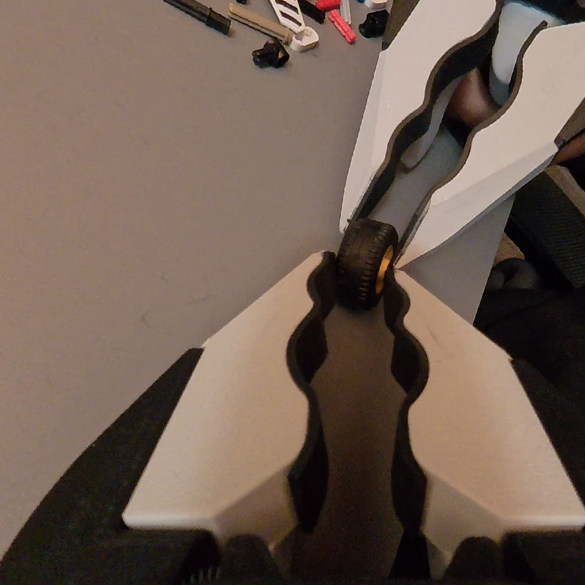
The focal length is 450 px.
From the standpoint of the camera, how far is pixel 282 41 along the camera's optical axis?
194 millimetres

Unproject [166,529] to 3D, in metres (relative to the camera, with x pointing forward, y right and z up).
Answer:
(0.066, -0.016, -0.033)

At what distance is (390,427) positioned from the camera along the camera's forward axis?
0.155 m

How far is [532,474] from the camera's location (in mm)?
63

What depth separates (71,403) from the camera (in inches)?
4.63

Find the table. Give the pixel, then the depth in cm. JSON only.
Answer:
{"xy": [6, 178], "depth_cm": 13.0}

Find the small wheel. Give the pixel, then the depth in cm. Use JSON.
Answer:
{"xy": [364, 266], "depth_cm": 14.1}

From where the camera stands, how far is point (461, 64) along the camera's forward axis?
15.5 cm

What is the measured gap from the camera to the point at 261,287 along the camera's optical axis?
0.151 meters

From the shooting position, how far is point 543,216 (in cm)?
33.8

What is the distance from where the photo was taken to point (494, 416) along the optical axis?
0.242 ft

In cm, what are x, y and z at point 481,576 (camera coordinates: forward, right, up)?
(5.2, 2.4, -3.6)
